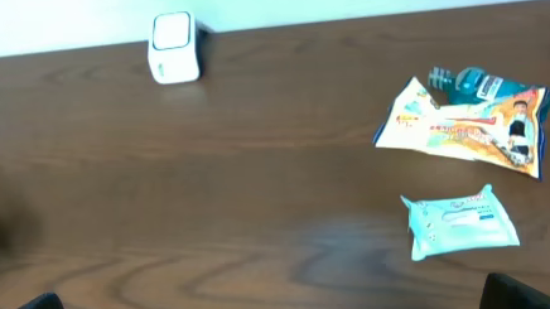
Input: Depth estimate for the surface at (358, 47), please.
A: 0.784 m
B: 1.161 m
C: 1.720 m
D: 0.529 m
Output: A: 0.784 m
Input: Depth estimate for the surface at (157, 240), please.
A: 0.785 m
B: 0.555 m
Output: B: 0.555 m
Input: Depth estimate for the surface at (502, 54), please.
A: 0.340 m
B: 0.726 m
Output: B: 0.726 m
